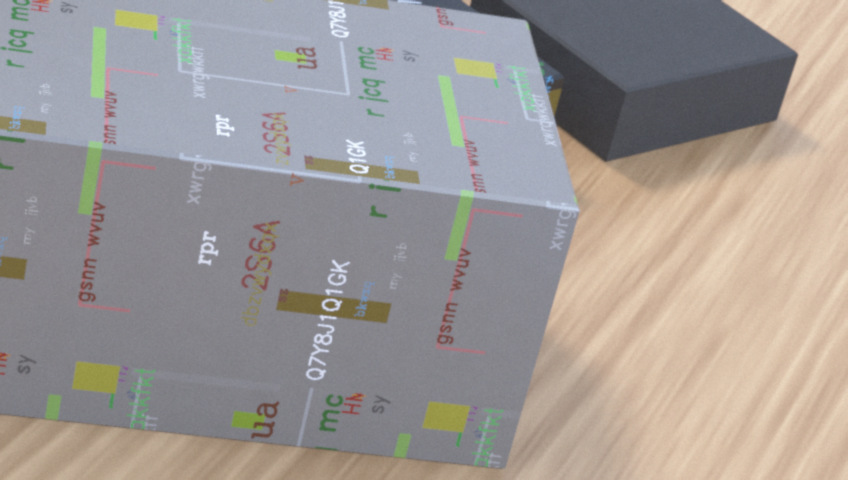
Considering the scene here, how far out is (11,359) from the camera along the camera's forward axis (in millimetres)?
454

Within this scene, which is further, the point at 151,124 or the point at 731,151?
the point at 731,151

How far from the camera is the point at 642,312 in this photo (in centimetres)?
54.1

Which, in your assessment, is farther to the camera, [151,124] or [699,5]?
[699,5]

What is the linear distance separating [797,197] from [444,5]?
100 millimetres

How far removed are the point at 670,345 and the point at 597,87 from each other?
0.280 feet

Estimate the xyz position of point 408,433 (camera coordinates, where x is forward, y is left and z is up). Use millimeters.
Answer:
(473, 3, -38)

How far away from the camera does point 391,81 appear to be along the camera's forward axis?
18.64 inches

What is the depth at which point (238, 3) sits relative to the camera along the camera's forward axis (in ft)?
1.600

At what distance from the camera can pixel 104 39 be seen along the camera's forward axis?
1.520 feet

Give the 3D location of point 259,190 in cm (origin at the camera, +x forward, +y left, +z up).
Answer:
(43.9, 3.0, 0.9)

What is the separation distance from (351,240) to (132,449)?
6.0 centimetres

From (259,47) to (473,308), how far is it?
0.220 ft

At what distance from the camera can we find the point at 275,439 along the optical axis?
1.544 feet

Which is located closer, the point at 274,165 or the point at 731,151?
the point at 274,165

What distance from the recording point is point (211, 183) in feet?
1.435

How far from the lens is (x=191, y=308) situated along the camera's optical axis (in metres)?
0.452
